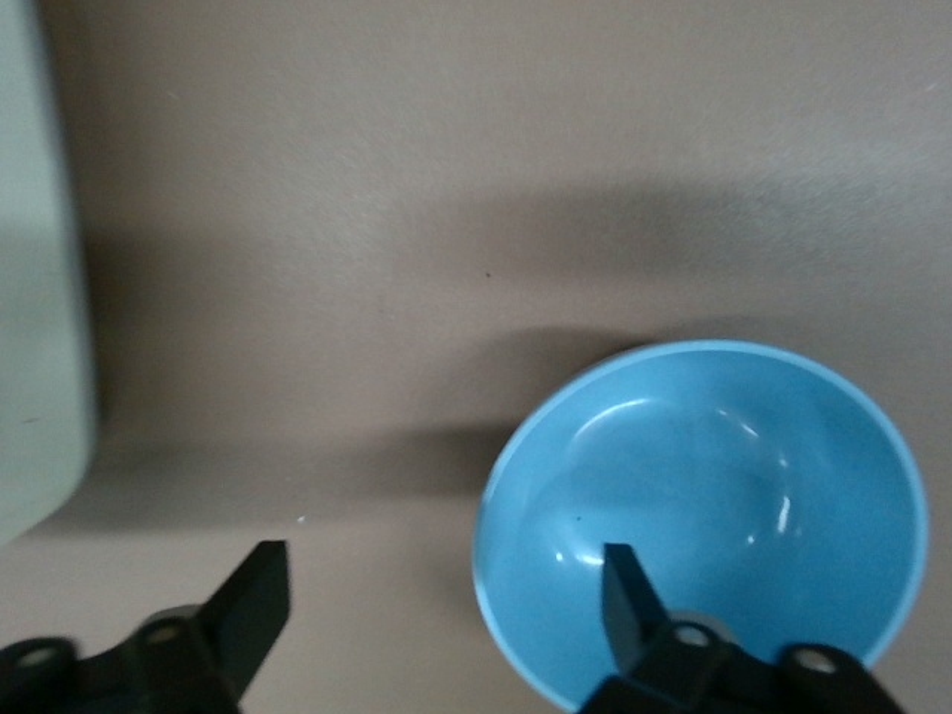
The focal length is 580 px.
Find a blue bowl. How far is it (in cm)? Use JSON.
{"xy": [716, 493], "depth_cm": 21.3}
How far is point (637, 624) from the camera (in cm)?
11.6
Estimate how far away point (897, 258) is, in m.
0.200
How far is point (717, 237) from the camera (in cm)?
19.9
